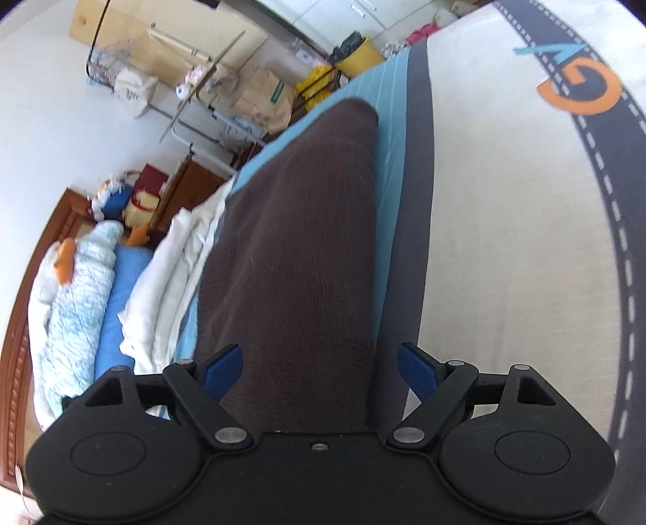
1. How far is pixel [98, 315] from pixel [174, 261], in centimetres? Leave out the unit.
36.6
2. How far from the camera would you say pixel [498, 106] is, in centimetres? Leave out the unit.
18.6
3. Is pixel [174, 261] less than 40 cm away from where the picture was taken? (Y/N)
N.
